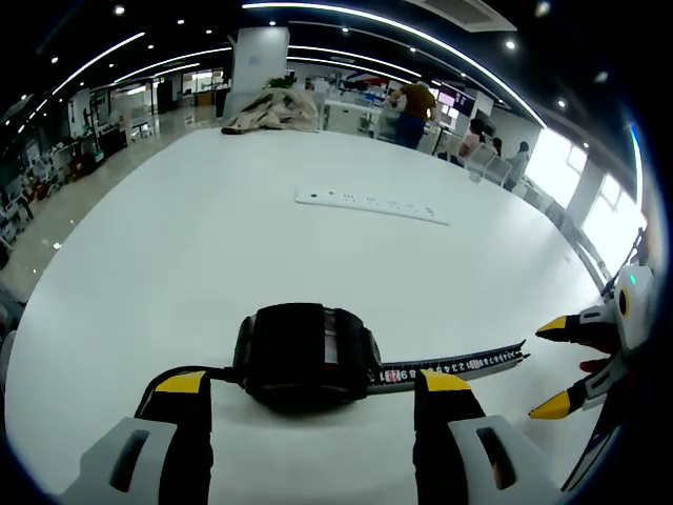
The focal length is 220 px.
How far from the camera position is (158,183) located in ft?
1.14

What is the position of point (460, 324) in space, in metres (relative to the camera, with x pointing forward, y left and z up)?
(0.222, -0.161, -0.068)

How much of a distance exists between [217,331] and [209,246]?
0.379 feet

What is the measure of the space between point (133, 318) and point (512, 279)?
56.8 centimetres

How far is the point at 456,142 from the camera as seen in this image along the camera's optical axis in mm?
2529

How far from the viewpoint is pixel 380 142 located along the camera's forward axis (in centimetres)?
79.1

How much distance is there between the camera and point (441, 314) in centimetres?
22.9

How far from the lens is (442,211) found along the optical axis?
418 mm

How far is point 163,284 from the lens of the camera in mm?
198

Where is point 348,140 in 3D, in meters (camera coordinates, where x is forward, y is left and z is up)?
(0.713, -0.092, 0.453)

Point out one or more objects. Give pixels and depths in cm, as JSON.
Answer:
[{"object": "black tape measure case", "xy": [304, 346], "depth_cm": 9.9}, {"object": "white table", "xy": [158, 231], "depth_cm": 25.1}]

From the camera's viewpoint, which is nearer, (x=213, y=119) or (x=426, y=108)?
(x=426, y=108)

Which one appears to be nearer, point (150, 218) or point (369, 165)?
point (150, 218)

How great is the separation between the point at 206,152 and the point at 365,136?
279.8 cm

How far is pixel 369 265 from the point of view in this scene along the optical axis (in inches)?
10.44

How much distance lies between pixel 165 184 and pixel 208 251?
253 mm

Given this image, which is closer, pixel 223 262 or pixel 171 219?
pixel 223 262

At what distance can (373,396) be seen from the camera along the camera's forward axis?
6.26 inches
